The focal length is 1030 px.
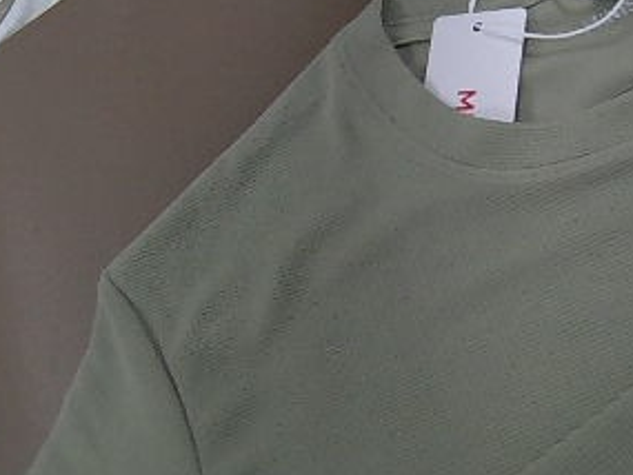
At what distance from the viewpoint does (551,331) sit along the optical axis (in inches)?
13.86

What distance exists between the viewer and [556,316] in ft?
1.157

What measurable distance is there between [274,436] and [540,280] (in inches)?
4.74

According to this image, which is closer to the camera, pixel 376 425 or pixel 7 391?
pixel 376 425

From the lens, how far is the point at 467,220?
0.381 metres

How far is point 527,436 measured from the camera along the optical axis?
1.136 ft

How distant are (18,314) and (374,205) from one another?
0.620ft

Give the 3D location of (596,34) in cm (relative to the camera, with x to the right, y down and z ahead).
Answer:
(10.4, -7.6, 37.5)

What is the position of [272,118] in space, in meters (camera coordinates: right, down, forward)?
(-0.019, -0.051, 0.444)

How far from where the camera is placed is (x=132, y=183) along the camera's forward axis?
0.478 meters

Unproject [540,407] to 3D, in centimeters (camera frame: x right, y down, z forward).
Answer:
(7.7, 5.8, 34.7)

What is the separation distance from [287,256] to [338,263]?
2.5 centimetres

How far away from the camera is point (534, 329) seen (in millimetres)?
355

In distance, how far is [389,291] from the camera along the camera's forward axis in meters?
0.390

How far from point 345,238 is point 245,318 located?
5.4cm

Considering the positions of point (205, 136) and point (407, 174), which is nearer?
point (407, 174)

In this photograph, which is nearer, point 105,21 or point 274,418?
point 274,418

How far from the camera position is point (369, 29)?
426 millimetres

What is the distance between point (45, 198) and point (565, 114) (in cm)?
25.7

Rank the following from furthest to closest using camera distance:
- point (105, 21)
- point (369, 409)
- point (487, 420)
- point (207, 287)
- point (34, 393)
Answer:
point (105, 21)
point (34, 393)
point (207, 287)
point (369, 409)
point (487, 420)

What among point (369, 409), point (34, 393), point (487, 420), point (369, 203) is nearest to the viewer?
point (487, 420)

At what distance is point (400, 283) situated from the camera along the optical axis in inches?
15.30

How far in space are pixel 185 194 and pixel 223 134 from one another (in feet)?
0.102
